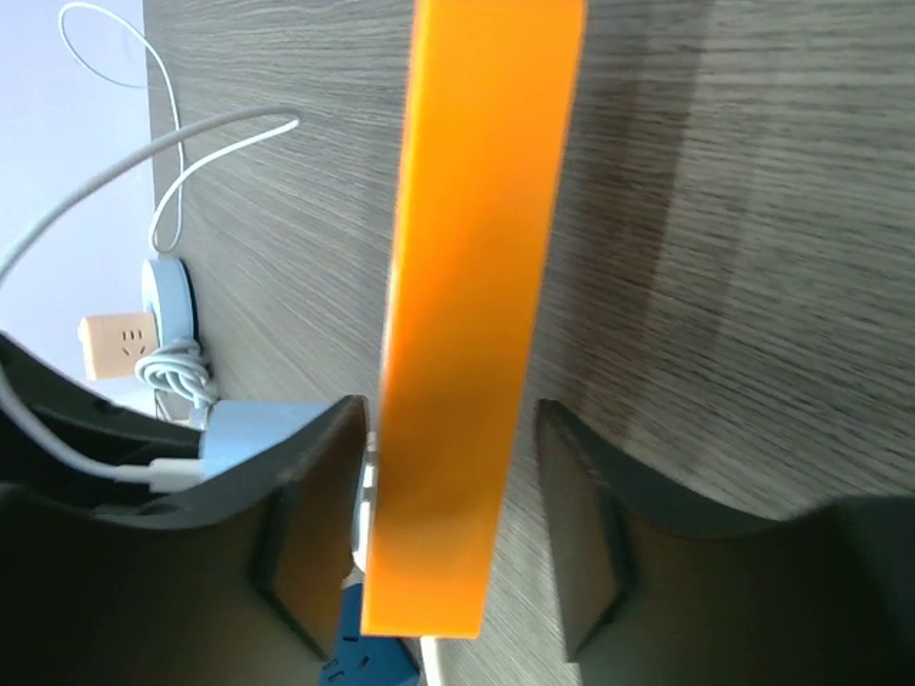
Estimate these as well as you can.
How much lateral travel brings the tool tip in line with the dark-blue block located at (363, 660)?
left 4.3cm
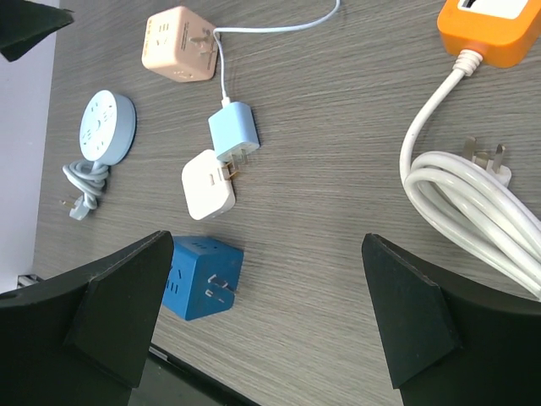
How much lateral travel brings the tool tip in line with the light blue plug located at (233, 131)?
left 3.3cm
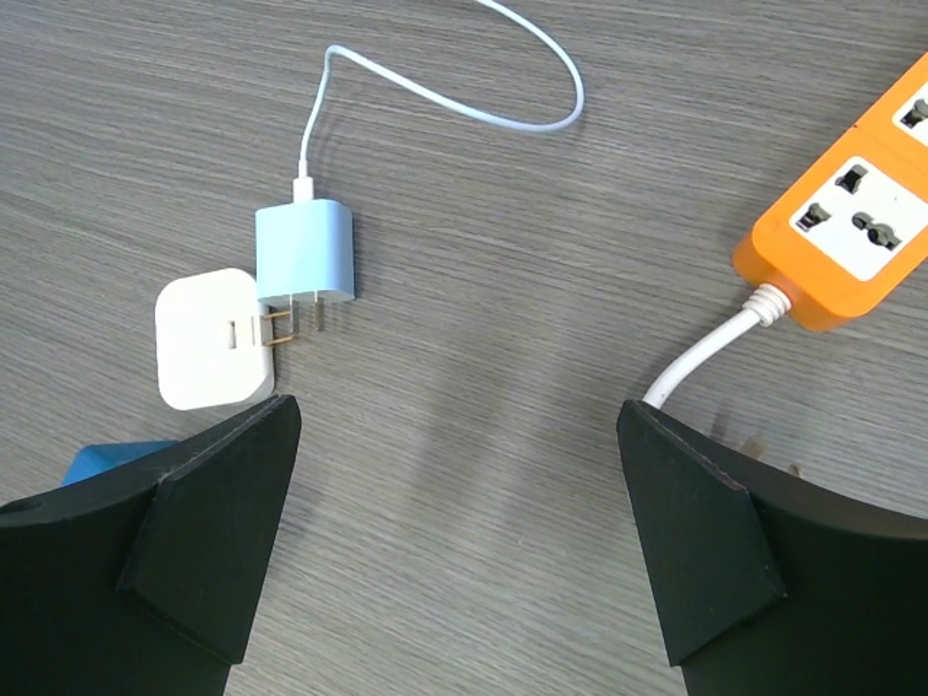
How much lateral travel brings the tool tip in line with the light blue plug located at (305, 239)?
left 6.9cm
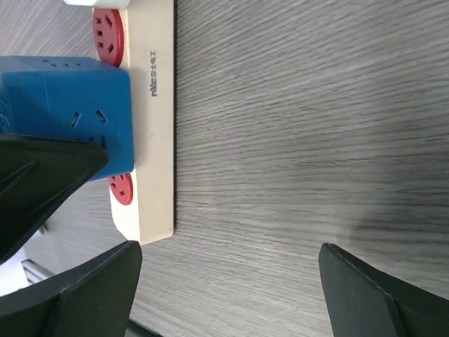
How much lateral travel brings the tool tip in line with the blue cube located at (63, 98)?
left 8.0cm
